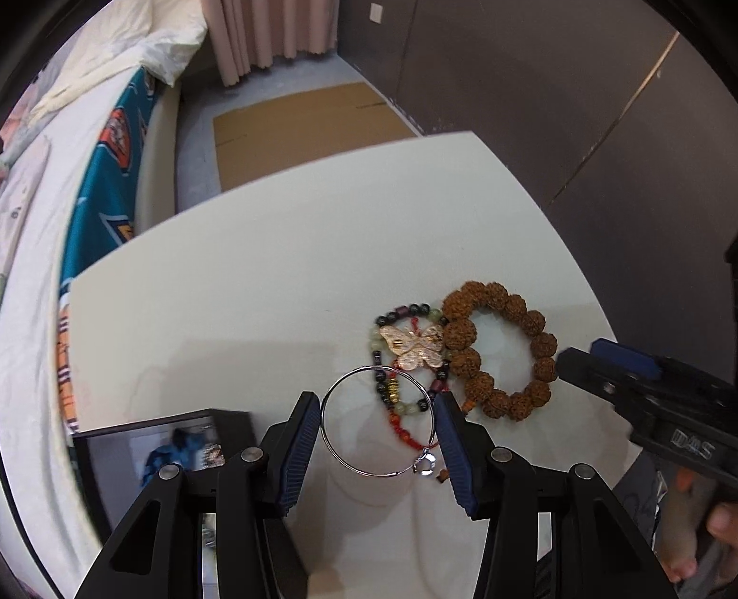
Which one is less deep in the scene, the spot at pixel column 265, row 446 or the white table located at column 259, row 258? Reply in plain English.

Should be the spot at pixel column 265, row 446.

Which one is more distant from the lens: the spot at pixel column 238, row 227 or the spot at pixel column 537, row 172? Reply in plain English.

The spot at pixel column 537, row 172.

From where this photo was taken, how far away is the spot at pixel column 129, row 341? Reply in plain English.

The camera is 0.160 metres from the spot at pixel column 129, row 341.

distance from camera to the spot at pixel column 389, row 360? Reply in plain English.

About 0.174 metres from the camera.

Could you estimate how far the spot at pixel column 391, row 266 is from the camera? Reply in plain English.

I'd estimate 0.198 metres.

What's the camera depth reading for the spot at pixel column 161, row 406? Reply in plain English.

Somewhere near 0.147 metres.

